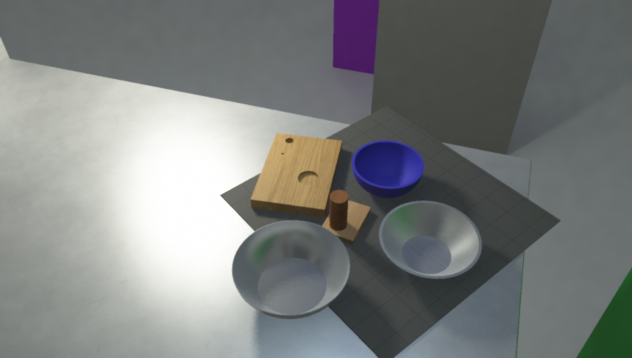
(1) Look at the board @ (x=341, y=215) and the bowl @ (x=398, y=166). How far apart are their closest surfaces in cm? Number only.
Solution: 2.0
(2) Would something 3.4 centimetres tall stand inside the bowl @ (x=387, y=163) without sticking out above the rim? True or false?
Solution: true
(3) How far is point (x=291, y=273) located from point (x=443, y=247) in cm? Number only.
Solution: 23.0
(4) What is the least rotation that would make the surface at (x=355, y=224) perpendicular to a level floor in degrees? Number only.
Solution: 89
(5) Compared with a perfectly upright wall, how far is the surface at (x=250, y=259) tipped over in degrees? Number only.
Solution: 37
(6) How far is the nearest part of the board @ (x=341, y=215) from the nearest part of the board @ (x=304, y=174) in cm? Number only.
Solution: 0.6
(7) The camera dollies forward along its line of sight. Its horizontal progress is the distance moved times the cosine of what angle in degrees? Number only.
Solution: 44
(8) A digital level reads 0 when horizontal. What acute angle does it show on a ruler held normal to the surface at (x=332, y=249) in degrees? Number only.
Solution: 31
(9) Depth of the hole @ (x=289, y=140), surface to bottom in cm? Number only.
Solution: 1.0
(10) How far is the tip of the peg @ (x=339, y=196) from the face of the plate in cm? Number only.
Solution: 6.1
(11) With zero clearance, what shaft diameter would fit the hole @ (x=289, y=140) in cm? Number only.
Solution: 1.5
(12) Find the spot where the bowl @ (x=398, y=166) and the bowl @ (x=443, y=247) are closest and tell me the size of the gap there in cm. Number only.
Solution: 2.5
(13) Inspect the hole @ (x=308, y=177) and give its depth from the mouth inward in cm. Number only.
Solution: 0.6
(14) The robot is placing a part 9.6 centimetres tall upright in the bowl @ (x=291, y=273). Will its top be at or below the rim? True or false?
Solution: false
